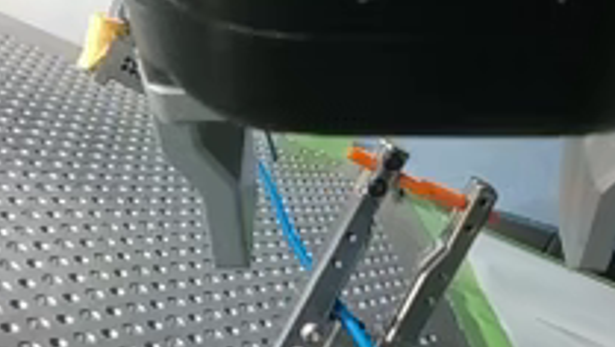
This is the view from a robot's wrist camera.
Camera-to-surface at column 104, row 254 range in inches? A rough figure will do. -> 18
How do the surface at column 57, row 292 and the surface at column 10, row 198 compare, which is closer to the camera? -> surface at column 57, row 292
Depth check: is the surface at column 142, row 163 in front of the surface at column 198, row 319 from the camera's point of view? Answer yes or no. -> no
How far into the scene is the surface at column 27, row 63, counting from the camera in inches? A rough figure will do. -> 28
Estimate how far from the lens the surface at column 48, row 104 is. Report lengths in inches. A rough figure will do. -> 25
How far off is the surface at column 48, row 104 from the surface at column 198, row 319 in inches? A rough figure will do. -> 10
